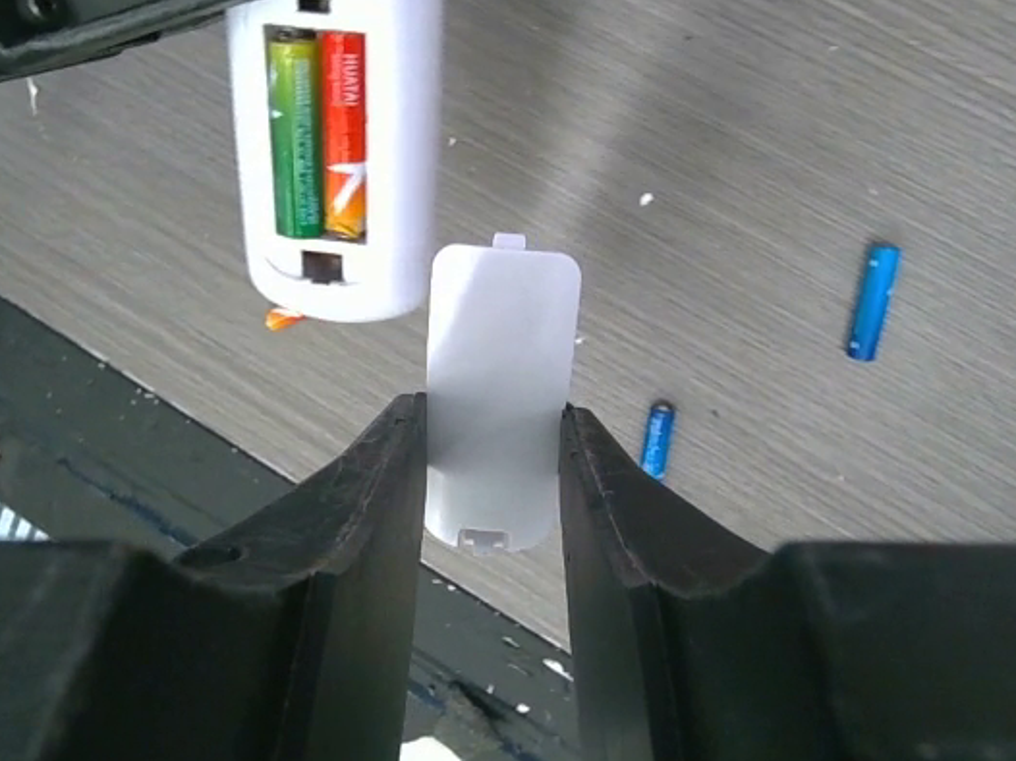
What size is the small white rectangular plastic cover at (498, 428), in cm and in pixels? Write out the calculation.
True span ~ 6.4 cm
Edge pixels: (492, 552), (508, 233)
Span in the image = sqrt((508 - 492)**2 + (552 - 233)**2) = 319 px
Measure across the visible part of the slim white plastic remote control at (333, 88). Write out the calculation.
True span ~ 4.3 cm
Edge pixels: (231, 85), (440, 93)
Span in the image = sqrt((440 - 231)**2 + (93 - 85)**2) = 209 px
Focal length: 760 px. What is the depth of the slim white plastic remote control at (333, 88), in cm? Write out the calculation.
Depth = focal length * true span / span in the image = 760 * 4.3 / 209 = 15.6 cm
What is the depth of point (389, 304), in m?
0.18
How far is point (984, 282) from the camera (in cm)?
27.1
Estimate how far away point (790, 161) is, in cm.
27.7
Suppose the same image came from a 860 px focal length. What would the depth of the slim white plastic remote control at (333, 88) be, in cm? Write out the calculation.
Depth = focal length * true span / span in the image = 860 * 4.3 / 209 = 17.7 cm
